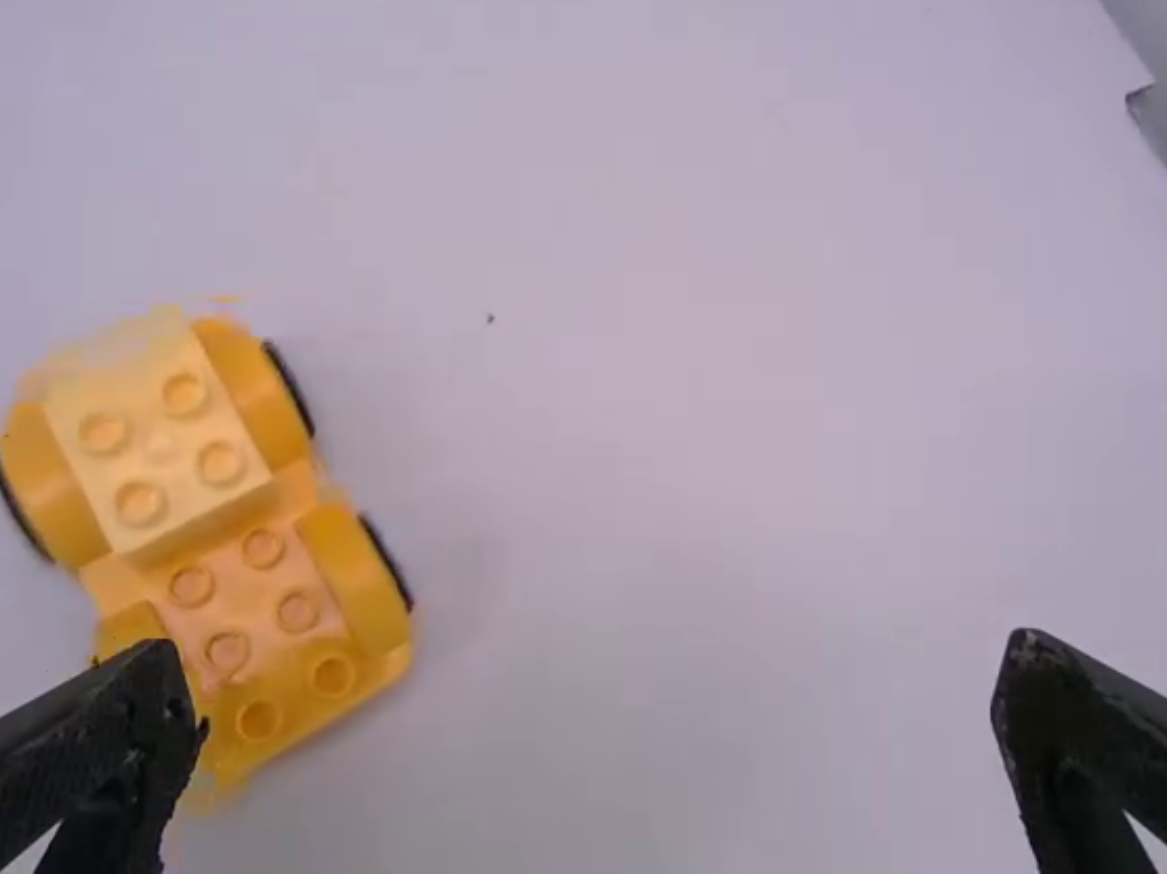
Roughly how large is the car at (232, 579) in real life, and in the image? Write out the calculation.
Actual size: about 9.4 cm
Opposite edges: (90, 341), (320, 727)
Size in the image = sqrt((320 - 90)^2 + (727 - 341)^2) = 449 px
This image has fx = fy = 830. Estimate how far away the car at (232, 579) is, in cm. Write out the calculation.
Distance = focal length * actual size / size in the image = 830 * 9.4 / 449 = 17.4 cm
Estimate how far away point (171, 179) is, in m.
0.222
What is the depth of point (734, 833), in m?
0.208
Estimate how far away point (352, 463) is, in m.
0.211
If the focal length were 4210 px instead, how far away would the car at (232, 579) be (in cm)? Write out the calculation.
Distance = focal length * actual size / size in the image = 4210 * 9.4 / 449 = 88.1 cm
